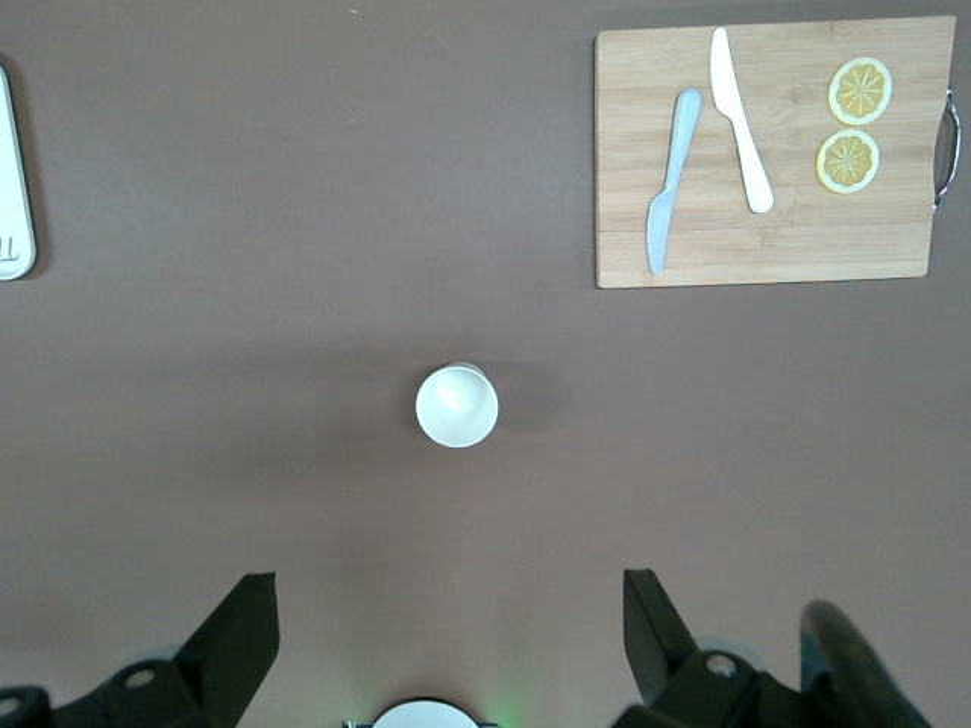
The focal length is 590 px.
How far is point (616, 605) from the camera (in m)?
0.669
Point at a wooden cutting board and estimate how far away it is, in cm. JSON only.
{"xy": [821, 234], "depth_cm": 58.0}
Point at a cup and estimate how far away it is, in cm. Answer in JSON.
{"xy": [457, 405], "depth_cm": 58.9}
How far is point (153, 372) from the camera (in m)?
0.622
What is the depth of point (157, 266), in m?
0.600
